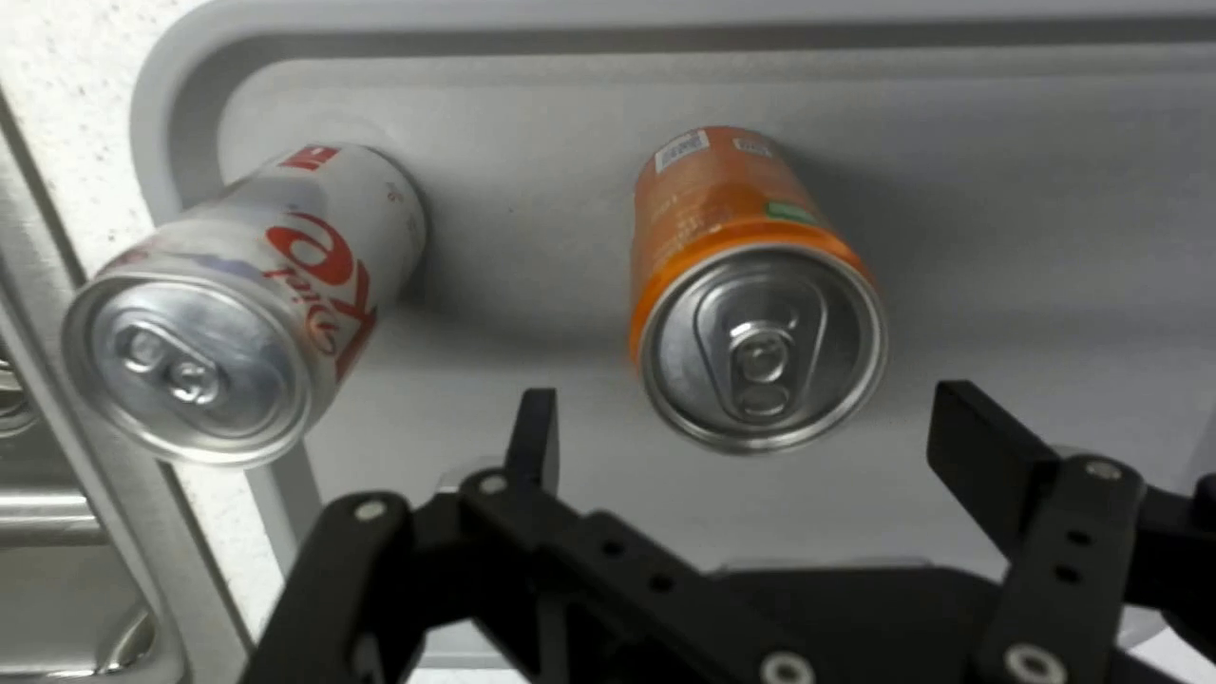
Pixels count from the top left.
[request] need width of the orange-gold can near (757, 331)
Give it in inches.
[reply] Approximately 2.0 inches
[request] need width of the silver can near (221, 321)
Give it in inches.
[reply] Approximately 2.3 inches
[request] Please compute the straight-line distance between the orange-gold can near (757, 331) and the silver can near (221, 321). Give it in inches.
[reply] Approximately 4.5 inches
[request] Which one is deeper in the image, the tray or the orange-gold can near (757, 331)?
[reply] The tray
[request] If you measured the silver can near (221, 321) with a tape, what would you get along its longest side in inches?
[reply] Approximately 4.2 inches
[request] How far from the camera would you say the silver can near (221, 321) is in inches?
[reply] Approximately 5.8 inches
